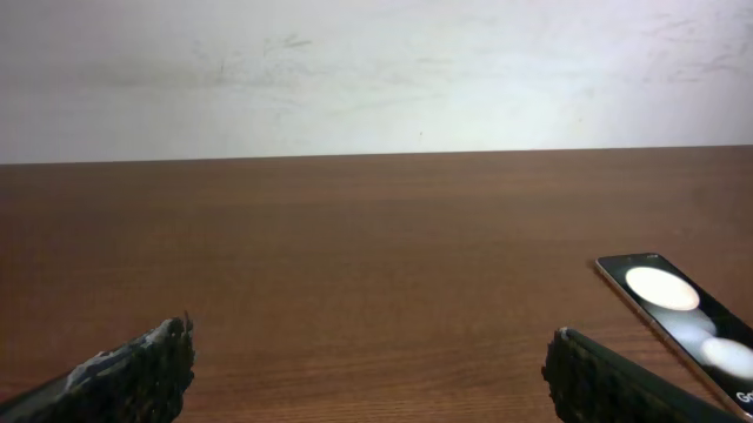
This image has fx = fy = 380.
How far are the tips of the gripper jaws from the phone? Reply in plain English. Close to 34.1 cm.
